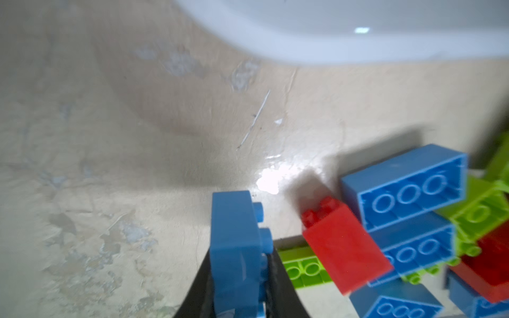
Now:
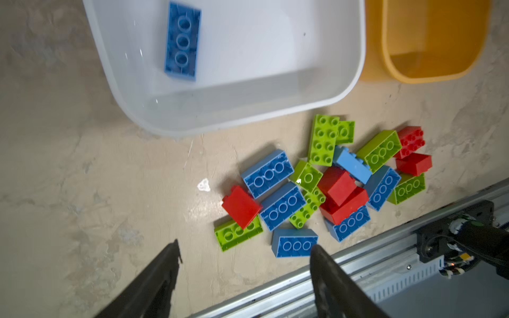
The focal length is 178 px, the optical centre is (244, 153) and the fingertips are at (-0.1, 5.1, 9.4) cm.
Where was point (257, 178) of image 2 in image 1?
[382, 197]
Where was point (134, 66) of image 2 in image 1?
out of view
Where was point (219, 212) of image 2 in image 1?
[284, 231]
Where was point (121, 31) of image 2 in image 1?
out of view
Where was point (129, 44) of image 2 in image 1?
out of view
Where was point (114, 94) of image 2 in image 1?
out of view
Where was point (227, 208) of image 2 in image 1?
[310, 238]
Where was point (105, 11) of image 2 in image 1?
out of view
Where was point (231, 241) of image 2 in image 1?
[294, 280]
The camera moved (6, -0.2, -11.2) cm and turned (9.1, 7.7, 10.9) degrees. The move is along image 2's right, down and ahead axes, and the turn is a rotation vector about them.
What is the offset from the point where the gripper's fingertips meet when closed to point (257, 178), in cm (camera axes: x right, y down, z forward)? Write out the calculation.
Same point in image 1: (382, 197)
Lens distortion: small
Corrected for the turn = (382, 197) rotated by (-9.1, -7.7, -10.9) degrees = (359, 199)
Shift in x = 359 − 257 = 102 px
Pixels from centre = 359 − 244 = 115 px
Depth = (focal length × move right − pixels from centre × move ahead) ÷ shift = (178 × 6 − 115 × (-11.2)) ÷ 102 = (1068 − (-1288)) ÷ 102 = 2356 ÷ 102 = 23.1 cm
Right of the camera ≈ 1.6 cm
Down from the camera ≈ 3.0 cm
From the fingertips = (right, down, depth) − fingertips = (1.6, 3.0, 23.1) − (-0.1, 5.1, 9.4) = (1.7, -2.1, 13.7) cm
Between the fingers? no
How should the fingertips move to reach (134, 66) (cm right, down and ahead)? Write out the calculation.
Same point in image 1: out of view, so can't triangulate
Estimated depth ≈ 18.4 cm
Right of the camera ≈ -11.4 cm
Down from the camera ≈ -8.4 cm
From the fingertips = (right, down, depth) − fingertips = (-11.4, -8.4, 18.4) − (-0.1, 5.1, 9.4) = (-11.3, -13.5, 9.0) cm
Between the fingers? no
